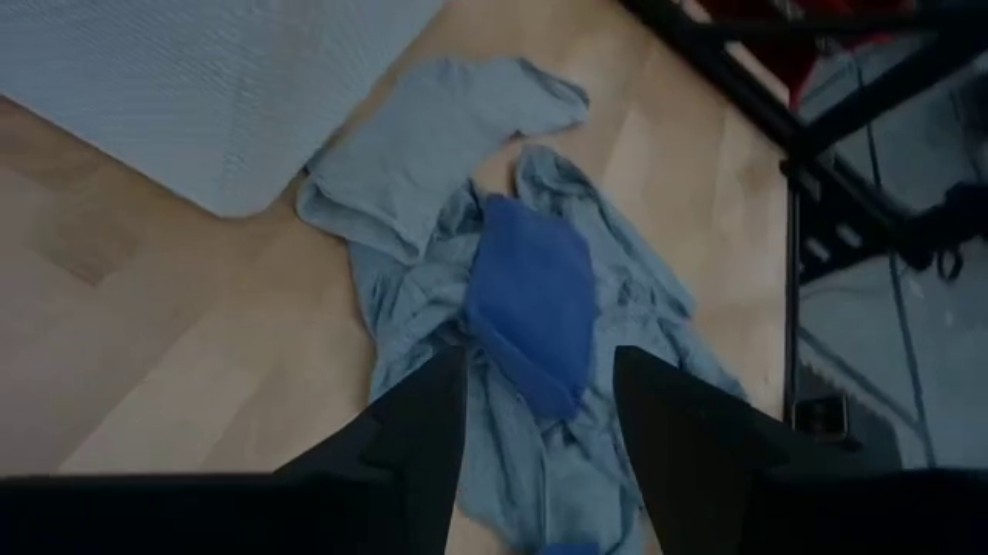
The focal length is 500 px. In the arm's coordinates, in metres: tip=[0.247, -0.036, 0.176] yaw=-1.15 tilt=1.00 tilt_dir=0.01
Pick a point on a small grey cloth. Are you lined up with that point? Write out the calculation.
Small grey cloth: pixel (460, 105)
Where the gripper would land if it went straight down: (324, 483)
Offset right in the picture ≈ 0.051 m
Offset up in the picture ≈ 0.282 m
Picture right, in the arm's axes = (cos(yaw), sin(yaw)) = (cos(-1.15), sin(-1.15)) = (0.408, -0.913)
Picture up, in the arm's axes = (-sin(yaw), cos(yaw)) = (0.913, 0.408)
Move = offset right × picture right + offset up × picture up = 0.051 × (0.408, -0.913) + 0.282 × (0.913, 0.408) = (0.278, 0.068) m
Target = tip + move = (0.247, -0.036) + (0.278, 0.068) = (0.525, 0.032) m
Length of the move = √(0.278² + 0.068²) = 0.286 m
Lined up (within 0.02 m)? 0.286 ≥ 0.02, so no
